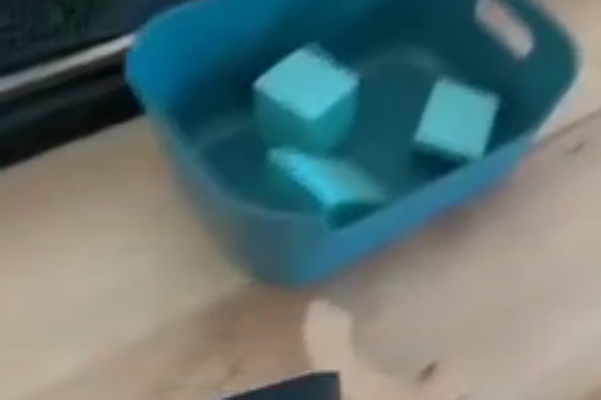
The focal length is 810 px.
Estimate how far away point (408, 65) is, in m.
0.369
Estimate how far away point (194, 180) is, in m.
0.268
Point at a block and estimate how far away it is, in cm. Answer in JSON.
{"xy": [309, 85], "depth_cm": 31.8}
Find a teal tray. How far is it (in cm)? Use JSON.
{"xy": [386, 1], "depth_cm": 35.2}
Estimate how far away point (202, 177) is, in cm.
25.8
